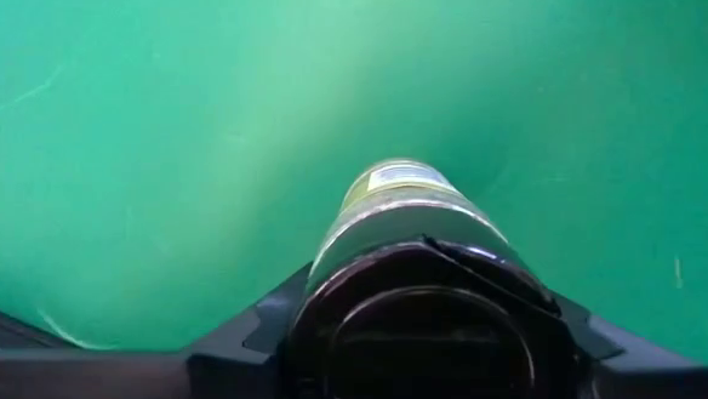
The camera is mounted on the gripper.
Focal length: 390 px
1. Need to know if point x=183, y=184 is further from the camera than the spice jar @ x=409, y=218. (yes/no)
Yes.
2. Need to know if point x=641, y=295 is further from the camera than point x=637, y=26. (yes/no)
Yes.
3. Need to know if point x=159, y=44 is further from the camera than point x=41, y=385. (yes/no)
Yes.
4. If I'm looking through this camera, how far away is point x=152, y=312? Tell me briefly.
Looks like 0.179 metres.
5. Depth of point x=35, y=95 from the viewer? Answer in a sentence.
That's 0.160 metres.
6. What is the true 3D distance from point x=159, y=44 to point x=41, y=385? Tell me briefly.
Around 0.147 metres.
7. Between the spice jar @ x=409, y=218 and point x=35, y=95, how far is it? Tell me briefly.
Around 0.170 metres.
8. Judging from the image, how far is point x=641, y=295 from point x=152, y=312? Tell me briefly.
0.217 metres or so.
